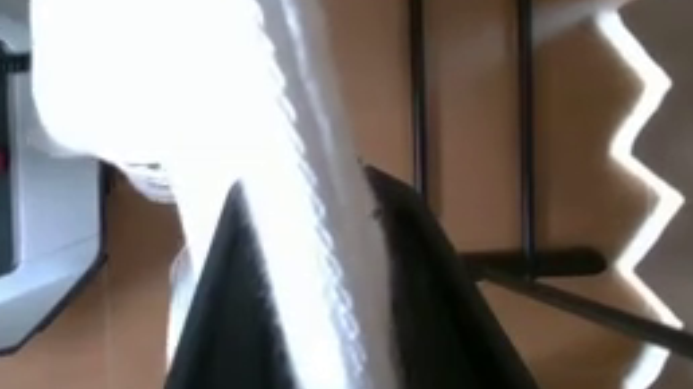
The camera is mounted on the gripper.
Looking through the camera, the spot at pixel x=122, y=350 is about 1.26 m away.
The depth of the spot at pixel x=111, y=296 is 1.25 m.
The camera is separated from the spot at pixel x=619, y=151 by 1.39 m.
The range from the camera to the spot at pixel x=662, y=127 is 1.31 m.
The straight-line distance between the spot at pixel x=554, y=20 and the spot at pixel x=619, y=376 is 0.57 m.
